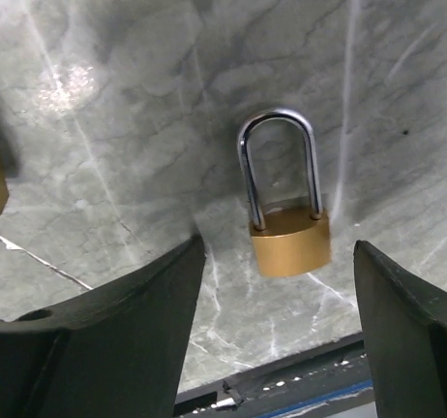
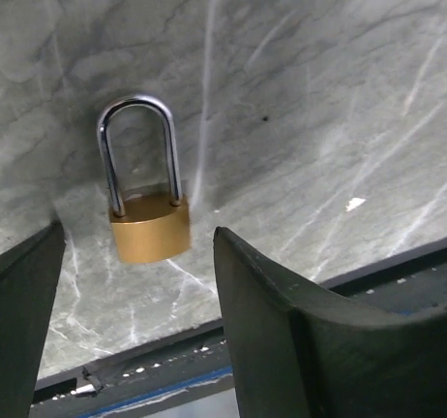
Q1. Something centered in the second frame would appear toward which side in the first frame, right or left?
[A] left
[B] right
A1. [B]

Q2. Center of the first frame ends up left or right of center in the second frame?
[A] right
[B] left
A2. [B]

